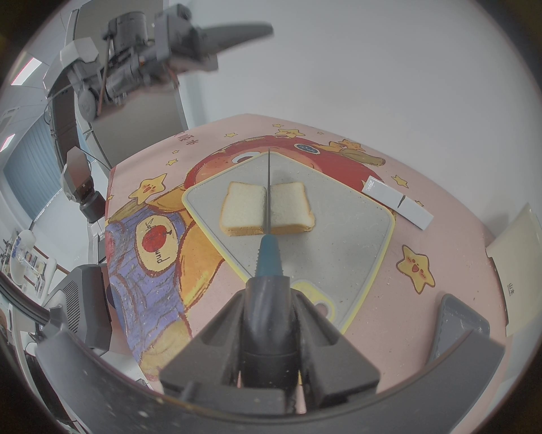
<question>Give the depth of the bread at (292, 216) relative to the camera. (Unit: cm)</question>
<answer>16.5cm</answer>
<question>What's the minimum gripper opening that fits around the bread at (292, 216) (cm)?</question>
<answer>4.6cm</answer>
